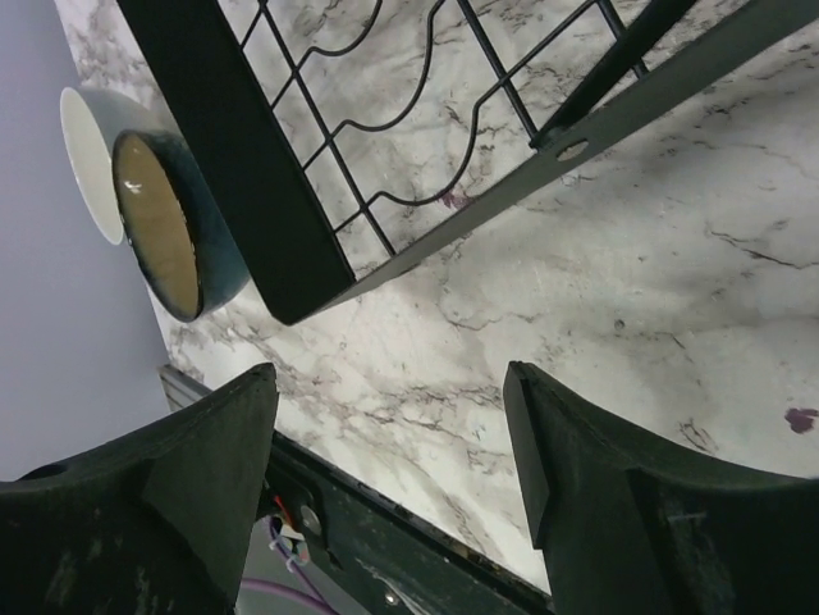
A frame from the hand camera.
Looking at the fingertips, which is closer: the white bowl located at (x=95, y=114) or the dark bowl located at (x=177, y=233)? -> dark bowl
